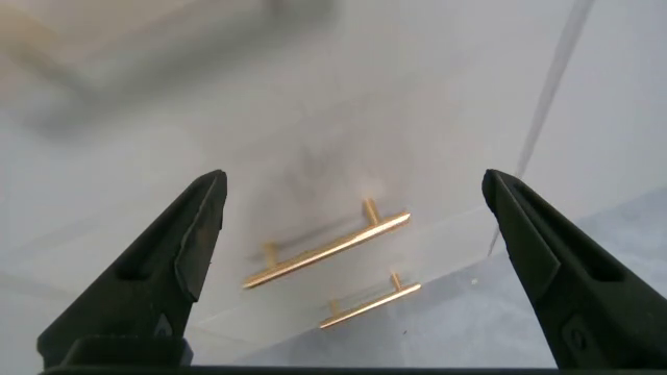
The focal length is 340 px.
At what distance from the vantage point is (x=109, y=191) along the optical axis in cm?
23.5

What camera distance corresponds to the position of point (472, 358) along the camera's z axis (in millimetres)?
627

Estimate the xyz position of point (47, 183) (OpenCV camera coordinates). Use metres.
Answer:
(-0.181, -0.002, 0.213)

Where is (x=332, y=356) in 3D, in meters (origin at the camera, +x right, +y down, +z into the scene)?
(0.004, 0.352, 0.695)

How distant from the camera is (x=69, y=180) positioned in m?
0.218

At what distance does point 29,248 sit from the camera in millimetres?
247

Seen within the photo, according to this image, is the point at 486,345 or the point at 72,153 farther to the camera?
the point at 486,345

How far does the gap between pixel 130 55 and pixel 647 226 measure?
2.893 ft

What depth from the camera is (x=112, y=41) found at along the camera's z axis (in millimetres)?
169

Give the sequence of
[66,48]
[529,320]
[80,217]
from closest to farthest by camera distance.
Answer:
[66,48] → [80,217] → [529,320]

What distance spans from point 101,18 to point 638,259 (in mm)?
866

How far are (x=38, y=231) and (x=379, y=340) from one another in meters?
0.611

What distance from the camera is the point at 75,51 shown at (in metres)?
0.166

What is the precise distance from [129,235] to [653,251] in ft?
2.816

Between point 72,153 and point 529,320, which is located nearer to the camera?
point 72,153

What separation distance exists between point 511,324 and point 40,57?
752mm

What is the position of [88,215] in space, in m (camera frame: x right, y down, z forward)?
(-0.176, 0.021, 0.243)

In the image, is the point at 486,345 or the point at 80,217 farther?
the point at 486,345

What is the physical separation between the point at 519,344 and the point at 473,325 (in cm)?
8.2

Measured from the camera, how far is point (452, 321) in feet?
2.185

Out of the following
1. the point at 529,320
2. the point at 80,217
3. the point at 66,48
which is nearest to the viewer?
the point at 66,48

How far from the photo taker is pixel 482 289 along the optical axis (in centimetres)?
67.9

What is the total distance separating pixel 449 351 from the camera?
64.3 cm
